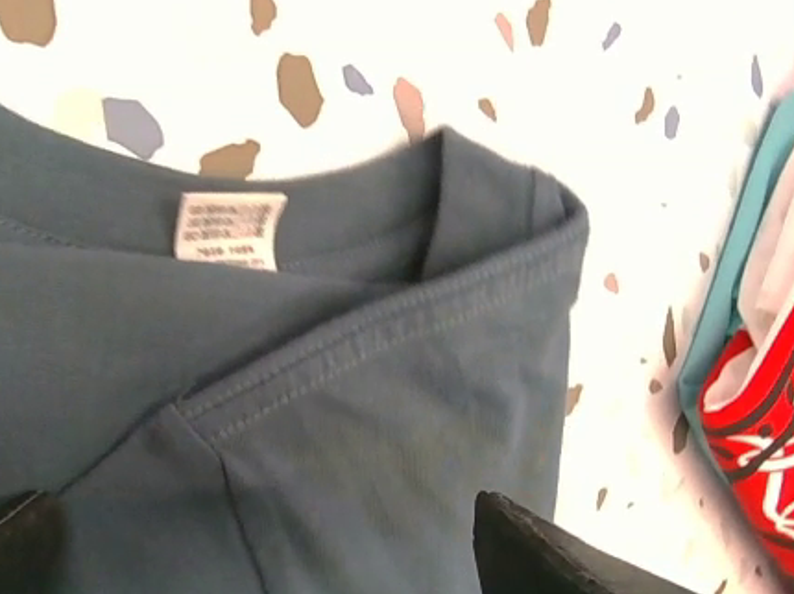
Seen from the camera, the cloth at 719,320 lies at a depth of 321 mm.
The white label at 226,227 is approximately 17 mm in width.
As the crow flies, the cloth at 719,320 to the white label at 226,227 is 254 mm.
